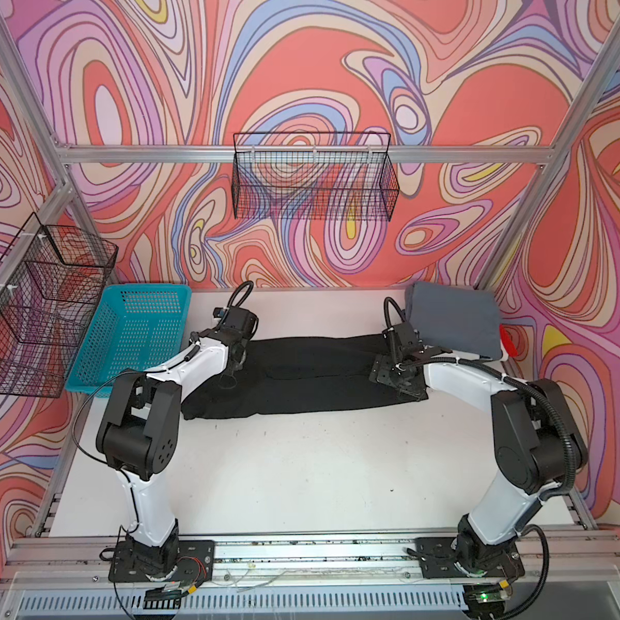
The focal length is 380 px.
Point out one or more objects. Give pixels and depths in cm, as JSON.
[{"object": "black t shirt", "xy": [284, 373], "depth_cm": 102.2}, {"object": "aluminium frame crossbar", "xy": [65, 153], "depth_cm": 91.1}, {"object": "aluminium base rail", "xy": [27, 562], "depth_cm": 75.8}, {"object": "red folded t shirt", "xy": [511, 347], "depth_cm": 105.5}]
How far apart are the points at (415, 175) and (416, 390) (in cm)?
56.7
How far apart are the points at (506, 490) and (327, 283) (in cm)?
84.2
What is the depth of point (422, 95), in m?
0.87
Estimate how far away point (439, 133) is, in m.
0.93
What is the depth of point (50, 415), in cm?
90.3
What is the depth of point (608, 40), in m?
0.77
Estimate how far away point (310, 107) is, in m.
0.88
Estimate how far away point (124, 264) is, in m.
1.21
